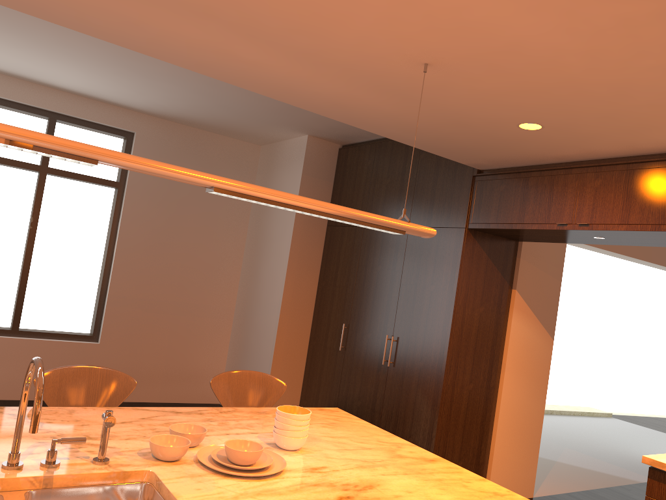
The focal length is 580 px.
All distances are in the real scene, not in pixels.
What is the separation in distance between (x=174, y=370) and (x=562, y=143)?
4641 mm

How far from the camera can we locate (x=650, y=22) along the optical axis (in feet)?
6.28

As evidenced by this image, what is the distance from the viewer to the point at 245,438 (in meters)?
2.29

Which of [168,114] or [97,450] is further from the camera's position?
[168,114]

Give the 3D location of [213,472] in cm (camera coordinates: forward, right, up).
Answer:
(187, -39, -72)

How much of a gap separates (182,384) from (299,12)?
196 inches

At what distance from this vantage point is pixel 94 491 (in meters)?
1.72

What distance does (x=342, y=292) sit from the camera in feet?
18.4

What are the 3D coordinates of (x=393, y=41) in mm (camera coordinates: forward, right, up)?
(2365, 249, 855)

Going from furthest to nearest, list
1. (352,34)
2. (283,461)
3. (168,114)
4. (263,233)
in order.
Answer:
(263,233)
(168,114)
(352,34)
(283,461)

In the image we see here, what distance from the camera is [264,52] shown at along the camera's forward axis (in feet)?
8.87

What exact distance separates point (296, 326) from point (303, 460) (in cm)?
375

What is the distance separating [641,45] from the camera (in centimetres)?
208

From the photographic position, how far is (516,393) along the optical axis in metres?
4.78

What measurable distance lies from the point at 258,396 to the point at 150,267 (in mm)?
3479

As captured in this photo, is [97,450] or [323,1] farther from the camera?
[323,1]

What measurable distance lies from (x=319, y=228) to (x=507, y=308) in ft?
6.97

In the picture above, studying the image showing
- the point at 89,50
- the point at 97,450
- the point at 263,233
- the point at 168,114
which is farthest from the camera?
the point at 263,233

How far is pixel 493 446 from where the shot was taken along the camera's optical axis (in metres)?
4.67

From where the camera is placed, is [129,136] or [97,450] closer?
[97,450]

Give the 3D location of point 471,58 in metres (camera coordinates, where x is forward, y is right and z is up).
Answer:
(2.41, 0.58, 0.80)

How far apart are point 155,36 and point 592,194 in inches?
106

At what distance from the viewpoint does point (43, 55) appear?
4.59 m
